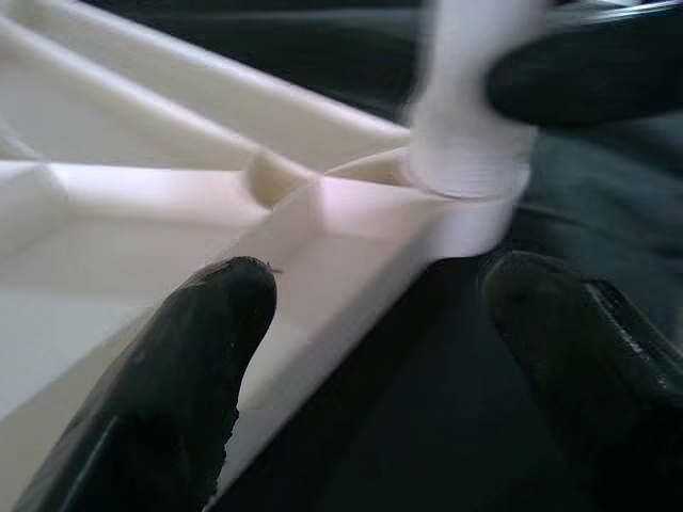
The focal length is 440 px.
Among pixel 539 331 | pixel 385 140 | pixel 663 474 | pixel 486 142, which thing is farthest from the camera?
pixel 385 140

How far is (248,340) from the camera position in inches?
3.27

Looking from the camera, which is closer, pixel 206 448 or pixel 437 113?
pixel 206 448

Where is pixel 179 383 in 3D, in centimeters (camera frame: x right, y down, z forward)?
(-2.3, 1.8, 6.1)

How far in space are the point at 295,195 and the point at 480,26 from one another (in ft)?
0.319

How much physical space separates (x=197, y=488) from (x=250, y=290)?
0.115ft

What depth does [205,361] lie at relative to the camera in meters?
0.066

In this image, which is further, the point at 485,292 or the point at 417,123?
the point at 417,123

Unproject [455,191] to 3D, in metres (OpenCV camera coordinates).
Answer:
(0.045, -0.026, 0.180)

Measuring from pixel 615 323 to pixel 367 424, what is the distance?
0.118 meters

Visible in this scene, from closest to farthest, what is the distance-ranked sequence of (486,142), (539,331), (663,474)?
(663,474)
(539,331)
(486,142)

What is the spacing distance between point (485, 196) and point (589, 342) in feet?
0.405

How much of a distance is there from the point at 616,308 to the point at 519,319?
22 millimetres

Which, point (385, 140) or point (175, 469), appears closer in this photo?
point (175, 469)

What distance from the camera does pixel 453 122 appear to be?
15.8 cm

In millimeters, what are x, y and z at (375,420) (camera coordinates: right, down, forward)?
(11, 63, 166)

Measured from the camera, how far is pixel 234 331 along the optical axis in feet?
0.250

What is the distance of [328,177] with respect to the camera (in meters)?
0.193

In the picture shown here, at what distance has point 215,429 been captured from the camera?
0.226ft

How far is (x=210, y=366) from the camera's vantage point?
0.067m

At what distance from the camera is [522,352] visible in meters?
0.088

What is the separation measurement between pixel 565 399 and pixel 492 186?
0.119 meters

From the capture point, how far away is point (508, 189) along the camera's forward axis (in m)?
0.184
